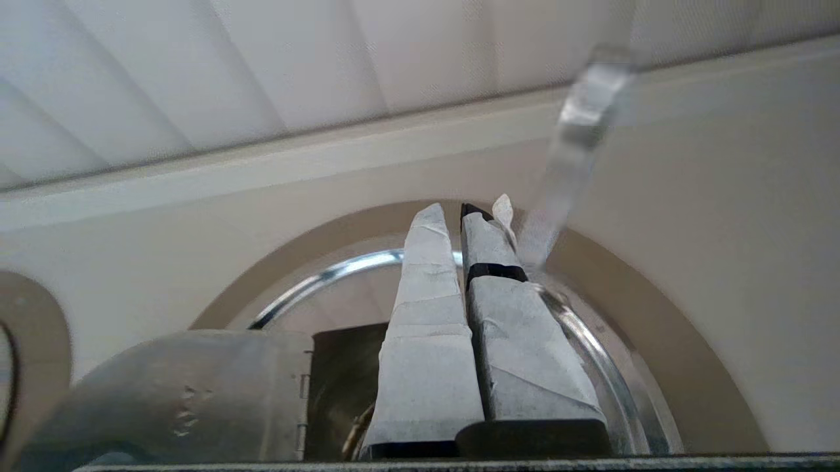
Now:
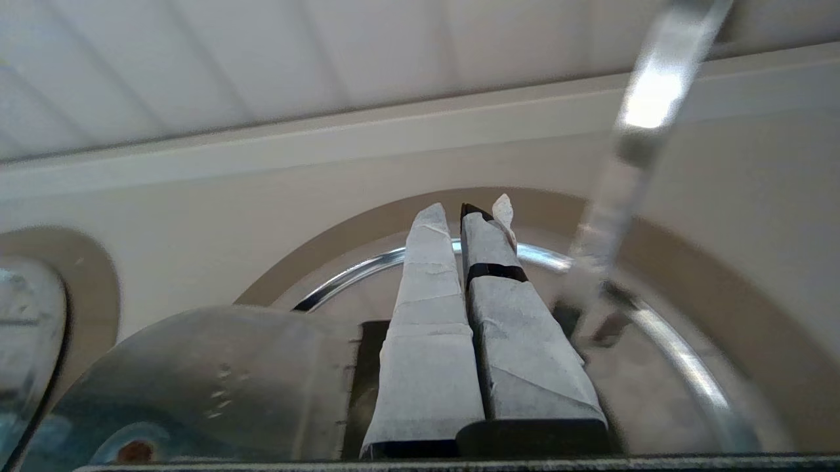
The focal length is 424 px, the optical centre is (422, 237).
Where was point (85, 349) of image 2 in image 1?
[38, 389]
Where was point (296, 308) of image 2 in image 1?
[251, 327]
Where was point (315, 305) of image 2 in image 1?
[268, 323]
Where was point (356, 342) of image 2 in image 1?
[309, 353]
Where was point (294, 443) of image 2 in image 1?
[260, 450]
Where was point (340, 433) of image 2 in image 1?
[302, 435]
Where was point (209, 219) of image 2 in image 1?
[156, 249]
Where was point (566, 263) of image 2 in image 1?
hidden
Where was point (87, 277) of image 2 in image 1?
[31, 318]
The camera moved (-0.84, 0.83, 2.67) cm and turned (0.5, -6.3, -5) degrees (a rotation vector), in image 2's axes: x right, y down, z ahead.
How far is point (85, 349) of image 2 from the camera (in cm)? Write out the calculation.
Match in image 1: (38, 389)
Lens distortion: small
Corrected for the turn = (38, 389) rotated by (-0.5, 6.3, 5) degrees = (104, 350)
Parallax in x = 104 − 85 = 19 px
Pixels from centre = 104 − 422 = -318 px
Depth = (focal length × move right − pixels from centre × move ahead) ÷ parallax = (424 × (-0.84) − (-318) × 2.67) ÷ 19 = (-356.16 − (-849.06)) ÷ 19 = 492.9 ÷ 19 = 25.9 cm
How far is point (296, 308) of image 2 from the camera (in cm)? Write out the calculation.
Match in image 1: (251, 327)
Lens distortion: small
Corrected for the turn = (251, 327) rotated by (-0.5, 6.3, 5) degrees = (296, 315)
Parallax in y = 315 − 308 = 7 px, too small to triangulate
Depth by eye ≈ 22.1 cm
